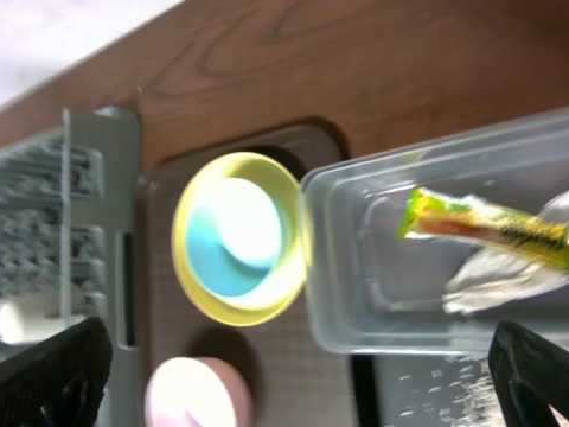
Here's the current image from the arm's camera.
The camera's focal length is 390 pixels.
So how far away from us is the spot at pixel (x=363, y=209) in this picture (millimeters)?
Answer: The spot at pixel (x=363, y=209) sits about 357 mm away.
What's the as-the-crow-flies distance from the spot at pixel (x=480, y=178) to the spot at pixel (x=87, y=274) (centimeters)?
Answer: That's roughly 43.6 cm.
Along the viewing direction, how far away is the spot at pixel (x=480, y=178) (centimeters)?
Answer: The spot at pixel (x=480, y=178) sits about 30.9 cm away.
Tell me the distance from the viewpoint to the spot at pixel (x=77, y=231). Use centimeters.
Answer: Approximately 45.5 cm.
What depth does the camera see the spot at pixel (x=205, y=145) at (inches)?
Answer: Roughly 18.9 in.
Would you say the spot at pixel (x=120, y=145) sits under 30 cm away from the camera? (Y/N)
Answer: N.
